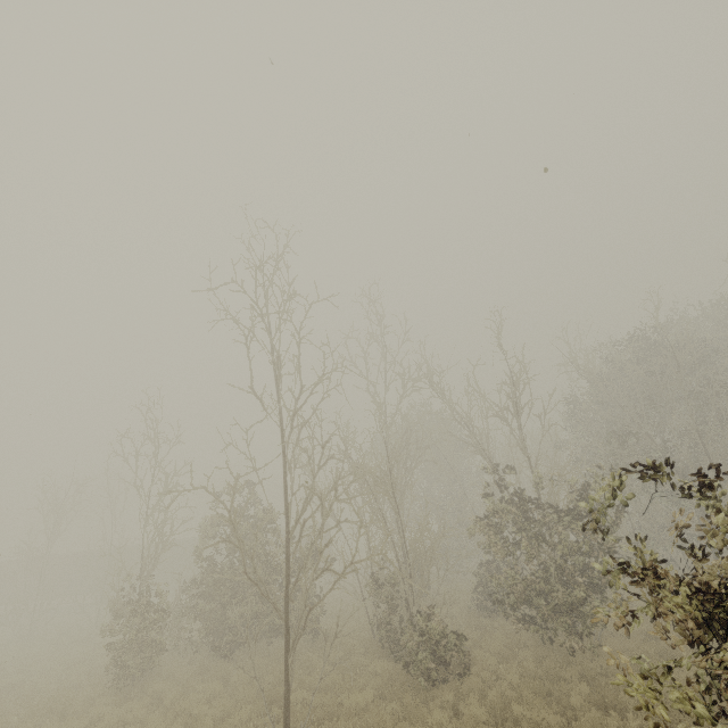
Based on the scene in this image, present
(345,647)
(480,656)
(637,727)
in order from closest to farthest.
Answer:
(637,727) → (480,656) → (345,647)

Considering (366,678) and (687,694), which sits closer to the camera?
(687,694)

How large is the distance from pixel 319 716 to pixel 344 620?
10.6 m

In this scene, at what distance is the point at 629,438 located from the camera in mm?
17875

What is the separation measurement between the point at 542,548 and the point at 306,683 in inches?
346

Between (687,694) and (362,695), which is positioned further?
(362,695)

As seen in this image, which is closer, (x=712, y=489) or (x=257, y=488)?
(x=712, y=489)

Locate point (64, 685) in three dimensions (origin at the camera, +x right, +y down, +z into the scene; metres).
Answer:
(-11.98, 12.85, 14.55)

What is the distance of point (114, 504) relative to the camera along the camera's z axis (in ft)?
88.4

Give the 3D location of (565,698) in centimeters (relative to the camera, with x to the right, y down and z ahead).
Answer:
(498, 826, 898)

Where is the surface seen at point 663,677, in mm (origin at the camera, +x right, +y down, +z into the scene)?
(2576, 2694, 3129)

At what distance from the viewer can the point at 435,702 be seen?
961 cm

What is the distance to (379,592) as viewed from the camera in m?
14.0

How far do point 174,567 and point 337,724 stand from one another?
34.3 m

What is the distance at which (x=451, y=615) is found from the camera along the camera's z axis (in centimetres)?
1159

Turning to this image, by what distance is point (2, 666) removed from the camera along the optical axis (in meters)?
18.5

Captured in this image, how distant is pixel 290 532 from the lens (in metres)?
9.40

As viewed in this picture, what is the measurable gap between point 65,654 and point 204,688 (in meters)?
11.8

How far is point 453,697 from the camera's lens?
988 cm

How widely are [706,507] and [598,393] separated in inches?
762

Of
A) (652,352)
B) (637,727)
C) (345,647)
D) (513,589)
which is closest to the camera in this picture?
(637,727)

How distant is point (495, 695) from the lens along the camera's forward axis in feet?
30.7
